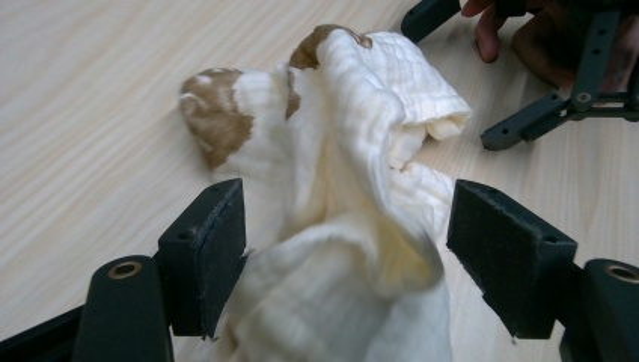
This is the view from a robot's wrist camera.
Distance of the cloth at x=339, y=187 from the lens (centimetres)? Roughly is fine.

11

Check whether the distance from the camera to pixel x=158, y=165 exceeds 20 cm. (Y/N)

N

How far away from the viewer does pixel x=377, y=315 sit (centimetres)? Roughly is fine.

11

